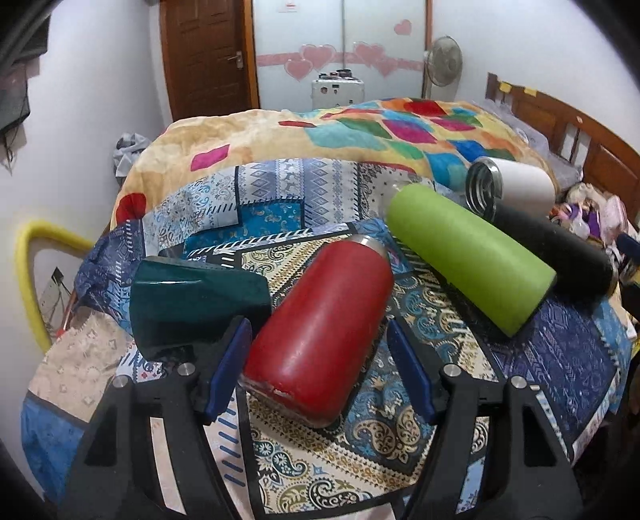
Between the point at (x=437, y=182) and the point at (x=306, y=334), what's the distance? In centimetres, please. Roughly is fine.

Approximately 54 centimeters.

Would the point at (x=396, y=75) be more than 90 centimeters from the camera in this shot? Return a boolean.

True

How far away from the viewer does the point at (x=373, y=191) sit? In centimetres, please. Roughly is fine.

Approximately 46 centimeters.

